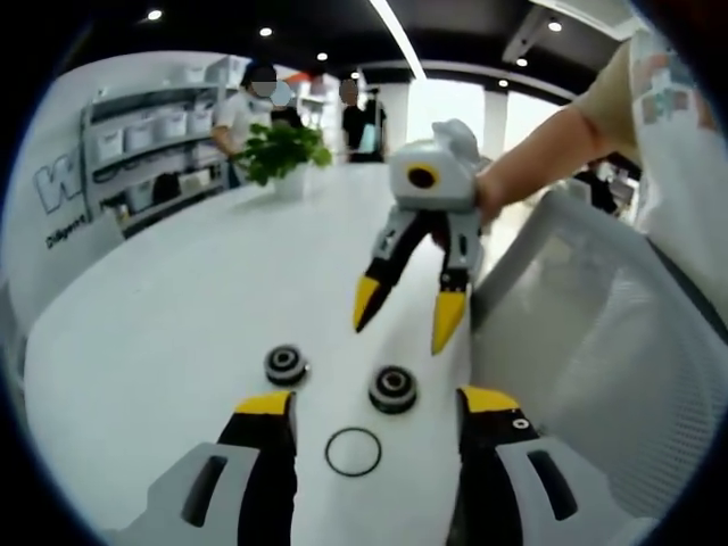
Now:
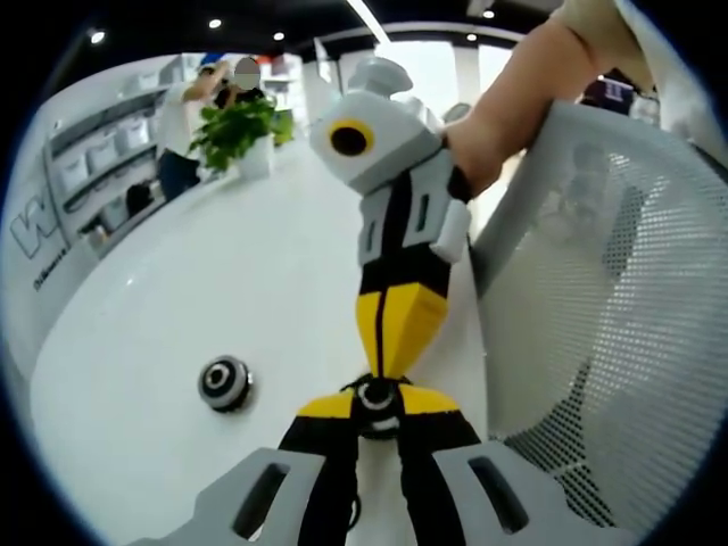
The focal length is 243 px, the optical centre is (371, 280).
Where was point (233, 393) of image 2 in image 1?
[296, 371]
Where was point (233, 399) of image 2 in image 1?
[294, 376]
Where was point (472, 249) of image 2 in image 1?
[473, 294]
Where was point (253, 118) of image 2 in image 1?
[298, 145]
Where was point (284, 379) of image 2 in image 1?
[332, 366]
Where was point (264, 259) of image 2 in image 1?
[310, 278]
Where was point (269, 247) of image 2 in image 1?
[313, 268]
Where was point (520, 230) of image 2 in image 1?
[509, 284]
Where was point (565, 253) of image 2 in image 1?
[538, 303]
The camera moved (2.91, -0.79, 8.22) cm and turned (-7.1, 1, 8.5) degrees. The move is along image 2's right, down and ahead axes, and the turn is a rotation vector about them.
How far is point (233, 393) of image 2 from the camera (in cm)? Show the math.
In image 1: (296, 371)
Lens distortion: too large to triangulate
Estimated depth: about 12.6 cm
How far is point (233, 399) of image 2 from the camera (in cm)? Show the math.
In image 1: (294, 376)
Lens distortion: too large to triangulate
Estimated depth: about 12.5 cm
